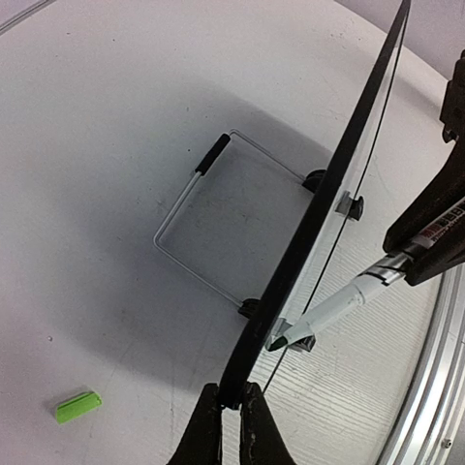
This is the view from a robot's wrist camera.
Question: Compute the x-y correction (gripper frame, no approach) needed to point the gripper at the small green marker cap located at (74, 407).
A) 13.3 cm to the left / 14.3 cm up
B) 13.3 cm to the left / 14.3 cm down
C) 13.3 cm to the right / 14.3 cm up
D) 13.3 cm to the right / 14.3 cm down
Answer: B) 13.3 cm to the left / 14.3 cm down

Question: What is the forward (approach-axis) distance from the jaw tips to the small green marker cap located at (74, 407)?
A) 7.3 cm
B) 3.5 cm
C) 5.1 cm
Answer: A) 7.3 cm

